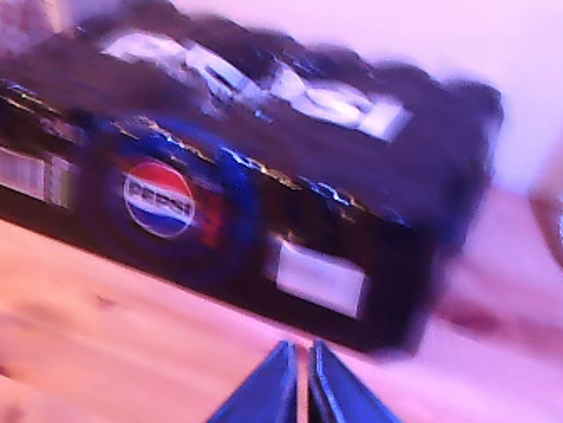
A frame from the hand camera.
Depth reading at the spot at <180, 321>?
(a) 1.20 m
(b) 0.55 m
b
I want to know how far the spot at <180, 321> is from the spot at <104, 420>.
(a) 0.15 m
(b) 0.24 m
(c) 0.10 m
(d) 0.37 m
c
Quick one: depth of the spot at <461, 207>?
(a) 0.35 m
(b) 0.54 m
b
Estimate the true distance between the spot at <12, 261> and the spot at <461, 207>.
(a) 1.44 m
(b) 0.70 m
(c) 0.34 m
c
